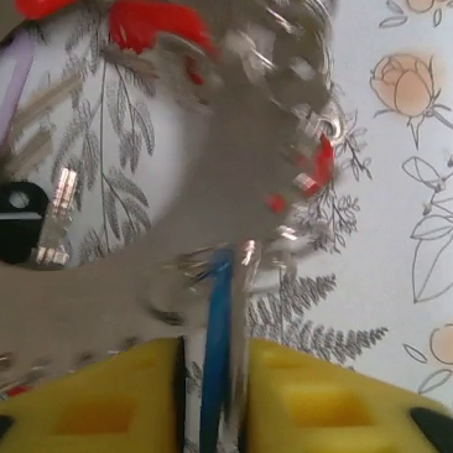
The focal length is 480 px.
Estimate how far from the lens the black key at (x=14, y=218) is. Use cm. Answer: 15.4 centimetres
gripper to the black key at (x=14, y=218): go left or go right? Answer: left
